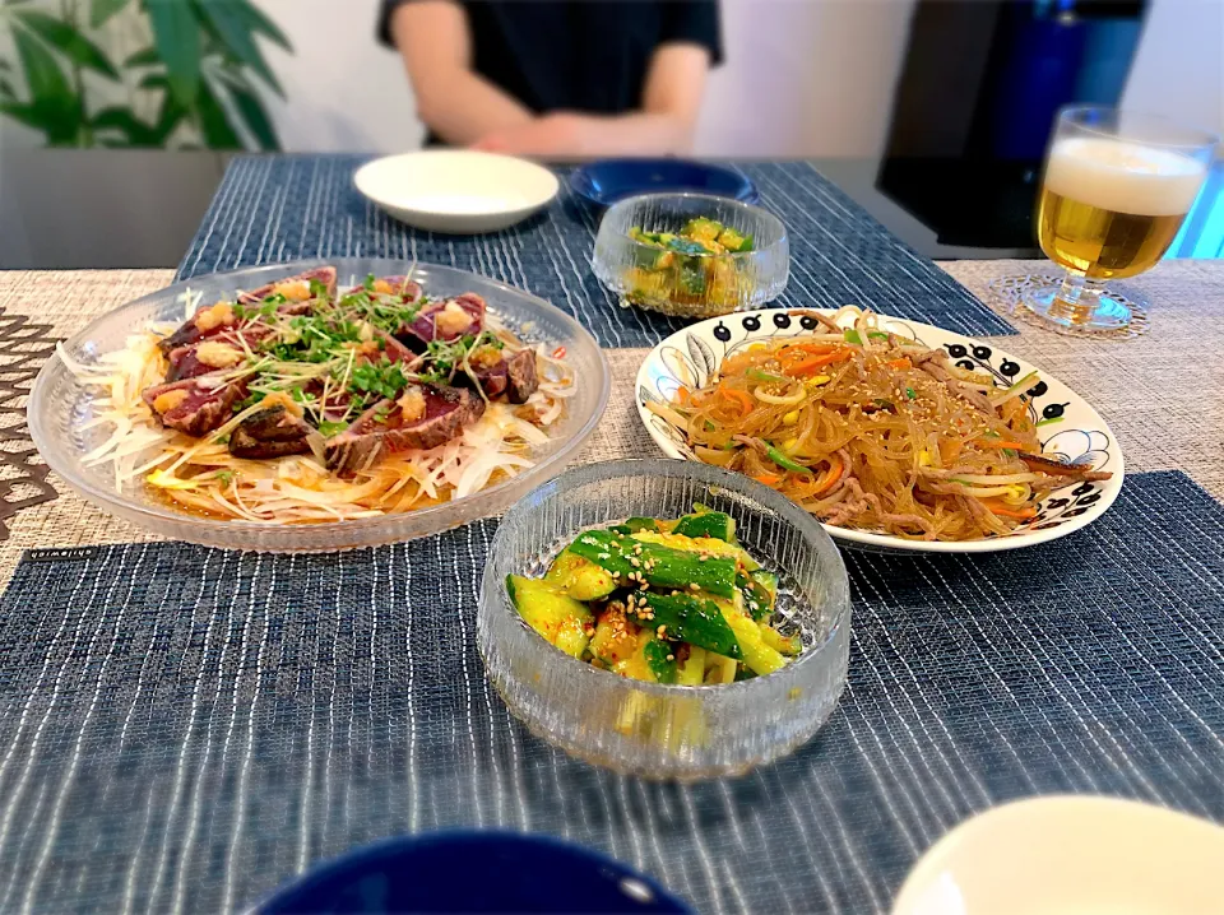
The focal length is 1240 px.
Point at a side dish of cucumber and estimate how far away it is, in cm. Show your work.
Location: (659, 603)
Opposite edges: (506, 583), (797, 636)
Size in pixels = √((797 - 506)² + (636 - 583)²) = 296 px
True size ≈ 10.1 cm
Depth = focal length · true size / size in pixels = 1240 · 10.1 / 296 = 42.3 cm
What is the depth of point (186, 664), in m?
0.44
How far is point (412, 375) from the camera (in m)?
0.56
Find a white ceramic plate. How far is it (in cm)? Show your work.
Location: (1046, 408)
Opposite edges: (652, 351), (1122, 473)
Size in pixels = √((1122 - 652)² + (473 - 351)²) = 486 px
True size ≈ 22.2 cm
Depth = focal length · true size / size in pixels = 1240 · 22.2 / 486 = 56.6 cm
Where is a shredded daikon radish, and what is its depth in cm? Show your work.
Location: (298, 473)
Opposite edges: (80, 427), (547, 442)
Size in pixels = √((547 - 80)² + (442 - 427)²) = 467 px
True size ≈ 19.4 cm
Depth = focal length · true size / size in pixels = 1240 · 19.4 / 467 = 51.5 cm
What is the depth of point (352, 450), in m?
0.51
